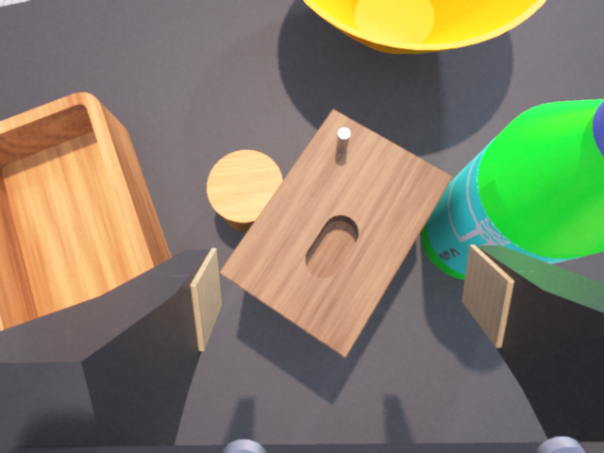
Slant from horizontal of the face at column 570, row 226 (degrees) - 61 deg
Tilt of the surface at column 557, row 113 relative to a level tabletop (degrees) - 61 deg
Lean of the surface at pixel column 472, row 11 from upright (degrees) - 38 deg
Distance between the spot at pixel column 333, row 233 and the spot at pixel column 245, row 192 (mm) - 63 millimetres
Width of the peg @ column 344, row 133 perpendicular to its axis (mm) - 5 millimetres
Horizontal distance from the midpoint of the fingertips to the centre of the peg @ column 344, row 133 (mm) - 66 millimetres
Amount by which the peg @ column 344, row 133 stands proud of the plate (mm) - 15 millimetres
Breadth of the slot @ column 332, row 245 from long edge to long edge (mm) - 16 millimetres
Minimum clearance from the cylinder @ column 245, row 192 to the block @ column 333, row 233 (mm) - 6 millimetres
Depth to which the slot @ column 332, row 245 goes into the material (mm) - 10 millimetres
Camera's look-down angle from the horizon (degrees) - 76 deg
